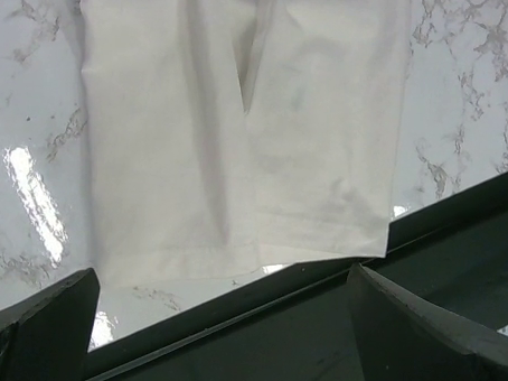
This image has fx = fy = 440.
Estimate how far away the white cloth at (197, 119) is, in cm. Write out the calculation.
Real span ≈ 23.7 cm
Edges: (90, 119), (398, 119)
Apparent span = 398 - 90 = 308 px
Distance from the camera = focal length · real span / apparent span = 440 · 23.7 / 308 = 33.9 cm
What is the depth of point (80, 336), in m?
0.130
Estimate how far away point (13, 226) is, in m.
0.296
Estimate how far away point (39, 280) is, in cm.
30.8
